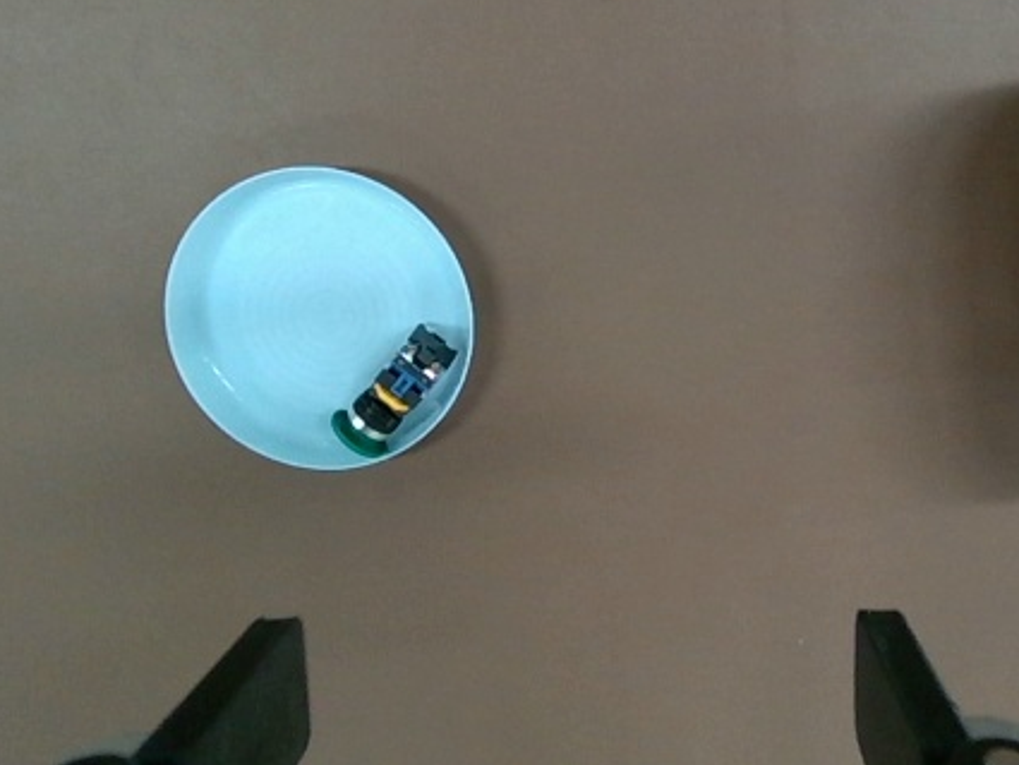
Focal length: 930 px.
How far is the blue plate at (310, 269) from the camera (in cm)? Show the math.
Actual size ≈ 18.3 cm
Opposite edges: (166, 318), (471, 318)
Apparent size = 471 - 166 = 305 px
Depth = focal length * actual size / apparent size = 930 * 18.3 / 305 = 55.8 cm
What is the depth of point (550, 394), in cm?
57.7
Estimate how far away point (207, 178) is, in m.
0.56
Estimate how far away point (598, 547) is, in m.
0.59
